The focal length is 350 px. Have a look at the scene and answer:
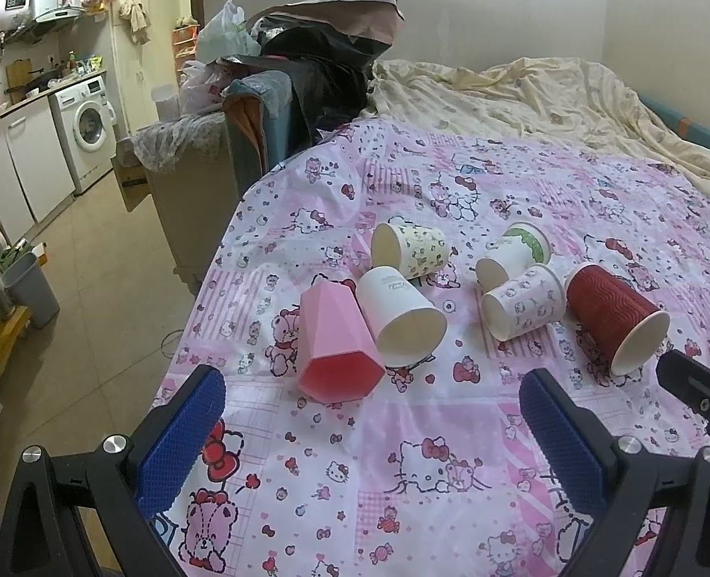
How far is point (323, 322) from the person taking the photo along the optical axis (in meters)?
0.275

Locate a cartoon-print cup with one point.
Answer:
[524, 302]

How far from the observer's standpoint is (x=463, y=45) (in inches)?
51.82

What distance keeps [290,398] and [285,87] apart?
542mm

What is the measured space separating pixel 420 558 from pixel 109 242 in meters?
1.818

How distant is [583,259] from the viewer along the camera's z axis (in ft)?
1.456

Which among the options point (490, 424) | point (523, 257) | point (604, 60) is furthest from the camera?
point (604, 60)

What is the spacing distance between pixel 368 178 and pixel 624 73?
1.709 meters

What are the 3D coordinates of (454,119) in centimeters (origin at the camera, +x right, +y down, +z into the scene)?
(31.7, -54.0, 99.3)

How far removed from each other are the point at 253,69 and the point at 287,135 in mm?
239

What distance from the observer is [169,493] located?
69 millimetres

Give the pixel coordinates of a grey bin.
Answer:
[30, 288]

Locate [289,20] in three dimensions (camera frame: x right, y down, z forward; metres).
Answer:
(-0.255, -0.969, 0.983)

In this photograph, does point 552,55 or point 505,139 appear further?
point 552,55

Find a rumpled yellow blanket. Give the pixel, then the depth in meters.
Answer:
(539, 92), 1.129 meters

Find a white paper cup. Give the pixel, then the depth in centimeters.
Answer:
(403, 317), 28.5 centimeters

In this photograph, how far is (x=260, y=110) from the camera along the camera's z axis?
0.471 meters

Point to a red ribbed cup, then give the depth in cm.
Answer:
[616,319], 27.9 cm

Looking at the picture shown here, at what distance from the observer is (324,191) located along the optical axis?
0.516 metres

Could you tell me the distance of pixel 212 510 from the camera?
0.191 metres

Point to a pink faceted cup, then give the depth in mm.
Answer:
(334,342), 256 mm

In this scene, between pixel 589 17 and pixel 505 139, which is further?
pixel 589 17

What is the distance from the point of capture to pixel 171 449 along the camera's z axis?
0.244 feet
